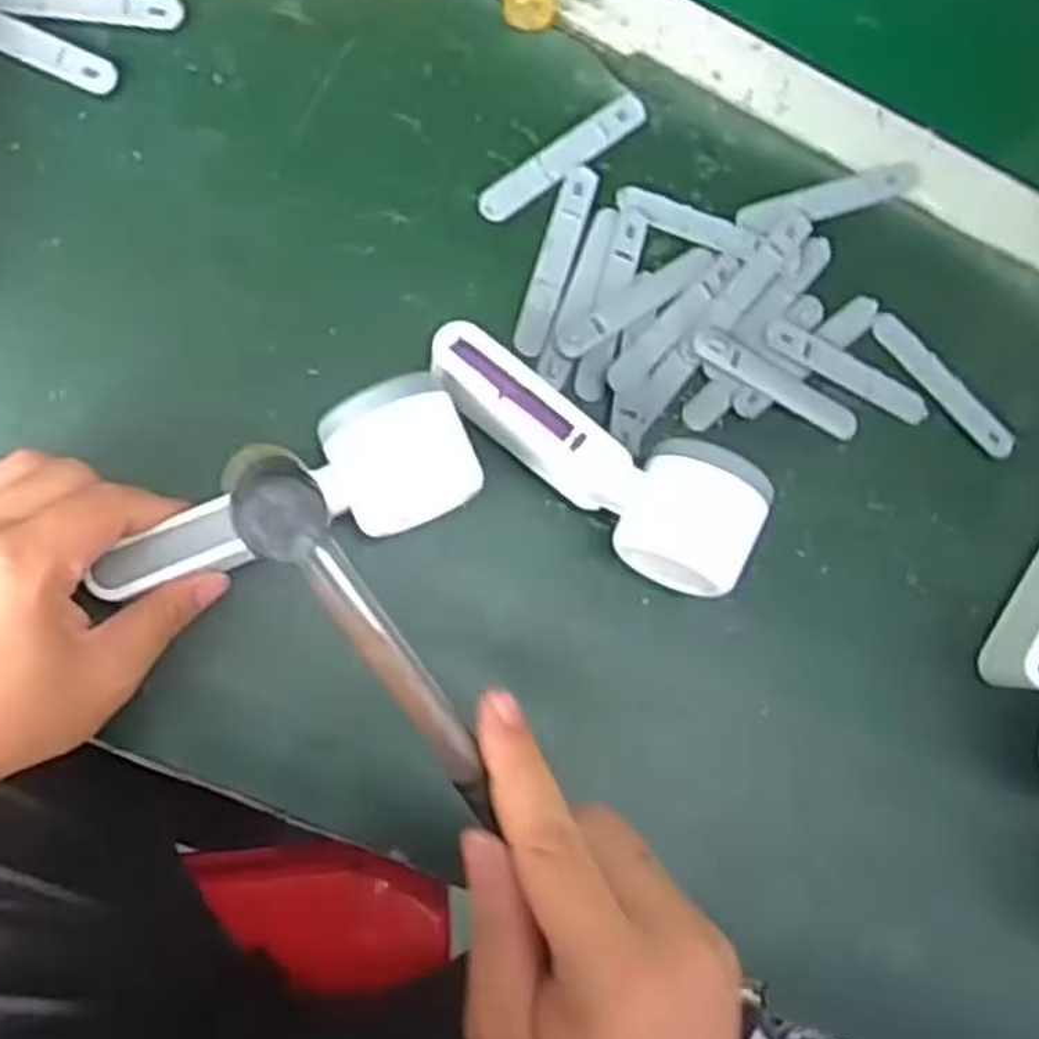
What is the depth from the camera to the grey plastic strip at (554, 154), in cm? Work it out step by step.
Opposite edges: (480, 215), (642, 101)
Real size across the line of sight ≈ 9.6 cm
Size in the image = √((642 − 480)² + (215 − 101)²) = 198 px
Focal length ≈ 980 px
Depth = focal length × real size / size in the image = 980 × 9.6 / 198 = 47.5 cm
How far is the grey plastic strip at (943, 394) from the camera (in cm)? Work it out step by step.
Opposite edges: (875, 316), (1010, 455)
Real size across the line of sight ≈ 9.9 cm
Size in the image = √((1010 − 875)² + (455 − 316)²) = 194 px
Depth = focal length × real size / size in the image = 980 × 9.9 / 194 = 50.0 cm
